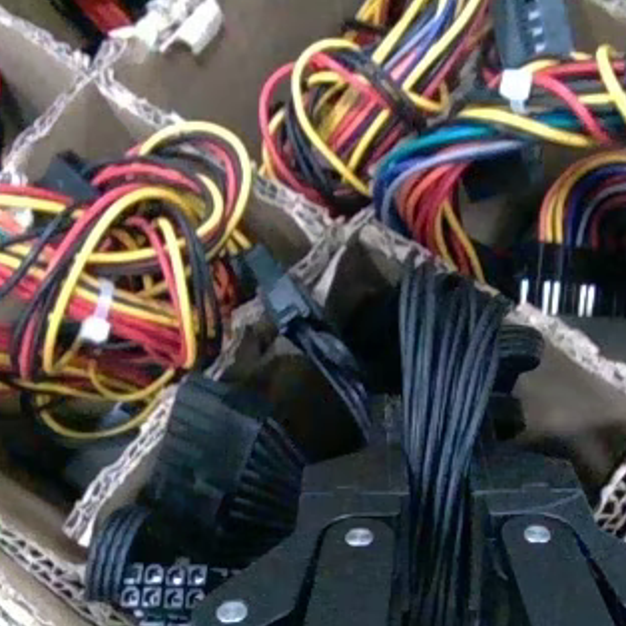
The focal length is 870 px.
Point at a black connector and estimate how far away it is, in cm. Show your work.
Location: (529, 12)
Opposite edges: (492, 27), (564, 12)
Apparent span = √((564 - 492)² + (27 - 12)²) = 74 px
Real span ≈ 1.6 cm
Distance = focal length · real span / apparent span = 870 · 1.6 / 74 = 18.8 cm
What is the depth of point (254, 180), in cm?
19.6
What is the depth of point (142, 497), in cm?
17.2
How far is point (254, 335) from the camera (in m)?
0.189
